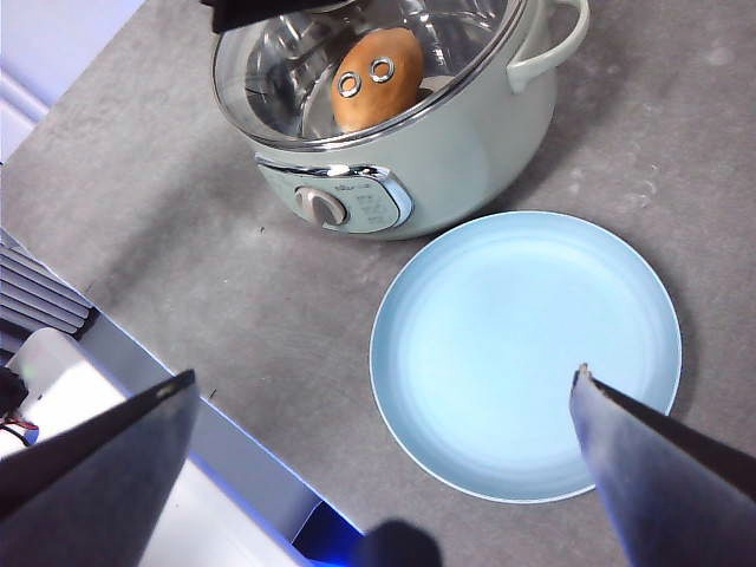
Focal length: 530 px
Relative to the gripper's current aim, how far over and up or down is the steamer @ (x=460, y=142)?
4.8 cm to the right, 3.2 cm up
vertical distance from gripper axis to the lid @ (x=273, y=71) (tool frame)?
7.5 cm up
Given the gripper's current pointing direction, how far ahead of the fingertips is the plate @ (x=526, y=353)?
20.7 cm
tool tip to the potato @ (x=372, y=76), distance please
30.5 cm
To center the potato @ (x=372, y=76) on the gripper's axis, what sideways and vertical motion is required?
1.0 cm to the left, 7.2 cm up
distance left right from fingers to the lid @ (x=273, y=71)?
9.4 cm to the left
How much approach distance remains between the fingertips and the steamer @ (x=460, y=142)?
23.8 cm
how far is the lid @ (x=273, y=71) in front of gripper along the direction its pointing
36.4 cm
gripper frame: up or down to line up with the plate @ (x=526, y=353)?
down
